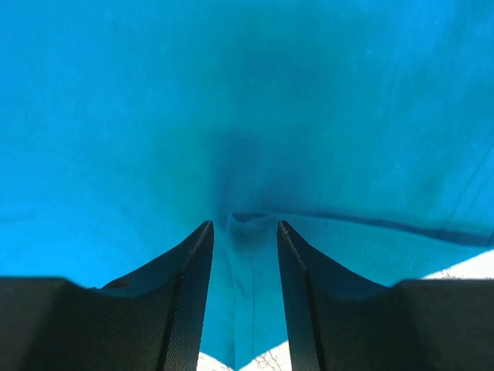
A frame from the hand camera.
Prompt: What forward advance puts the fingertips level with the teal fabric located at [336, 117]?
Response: In the pointing direction, the distance still to close between the jaws and the teal fabric is 3.4 cm.

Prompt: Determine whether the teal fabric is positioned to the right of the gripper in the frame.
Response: yes

